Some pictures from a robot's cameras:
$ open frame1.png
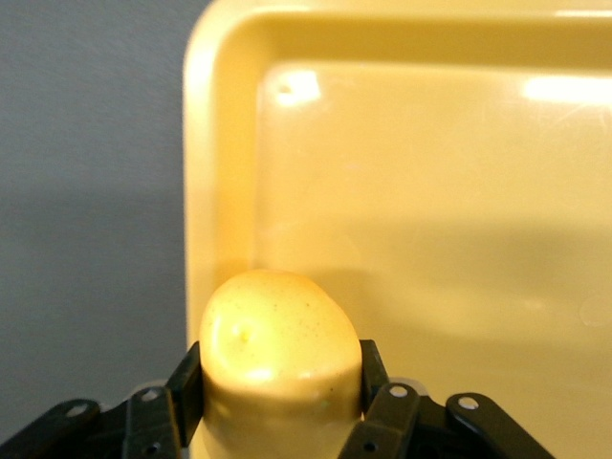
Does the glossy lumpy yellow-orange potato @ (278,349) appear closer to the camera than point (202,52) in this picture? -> yes
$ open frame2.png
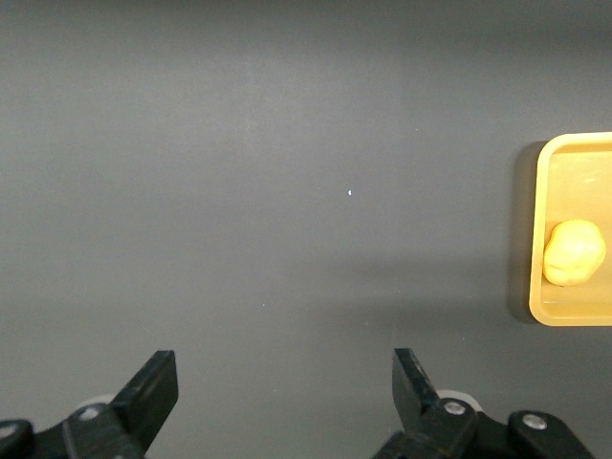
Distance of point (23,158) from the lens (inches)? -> 21.8 inches
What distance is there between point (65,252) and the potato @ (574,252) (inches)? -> 28.6 inches
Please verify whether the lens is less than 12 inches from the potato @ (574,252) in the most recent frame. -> no
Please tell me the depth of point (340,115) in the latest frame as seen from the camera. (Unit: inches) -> 20.2 inches
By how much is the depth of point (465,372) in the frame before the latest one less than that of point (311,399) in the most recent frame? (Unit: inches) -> 15.4 inches
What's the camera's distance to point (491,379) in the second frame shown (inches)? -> 22.0 inches
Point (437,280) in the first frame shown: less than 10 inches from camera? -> yes
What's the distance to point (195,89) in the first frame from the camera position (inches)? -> 6.0 inches
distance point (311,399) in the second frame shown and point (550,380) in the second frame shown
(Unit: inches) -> 14.3 inches
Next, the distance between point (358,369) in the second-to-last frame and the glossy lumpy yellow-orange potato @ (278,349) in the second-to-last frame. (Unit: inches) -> 1.2 inches
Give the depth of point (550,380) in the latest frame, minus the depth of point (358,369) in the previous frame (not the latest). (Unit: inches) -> 16.8 inches
